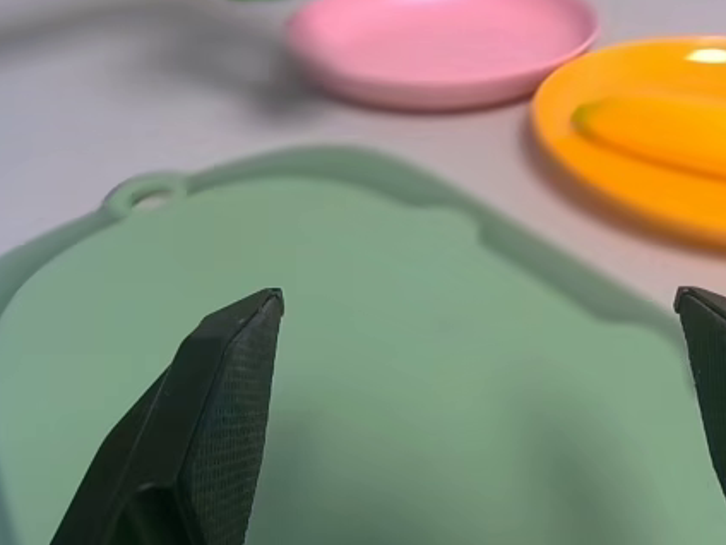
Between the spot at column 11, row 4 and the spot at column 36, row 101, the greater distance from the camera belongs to the spot at column 11, row 4.
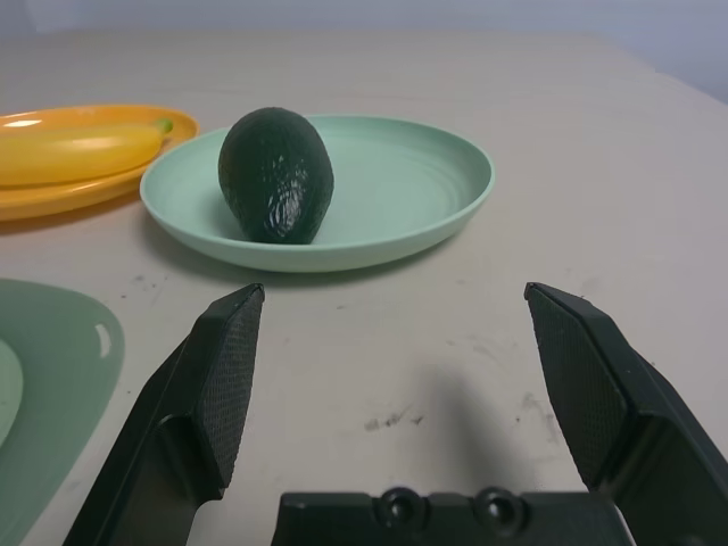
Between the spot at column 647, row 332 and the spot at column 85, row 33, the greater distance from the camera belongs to the spot at column 85, row 33.
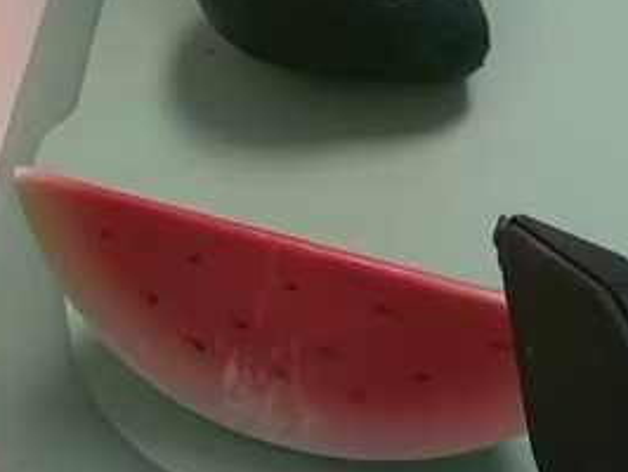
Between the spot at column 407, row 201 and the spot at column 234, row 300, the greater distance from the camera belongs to the spot at column 407, row 201.
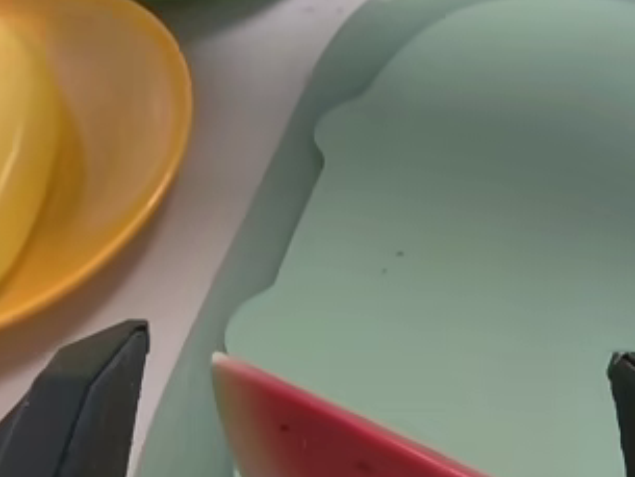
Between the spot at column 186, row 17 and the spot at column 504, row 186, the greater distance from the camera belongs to the spot at column 186, row 17.
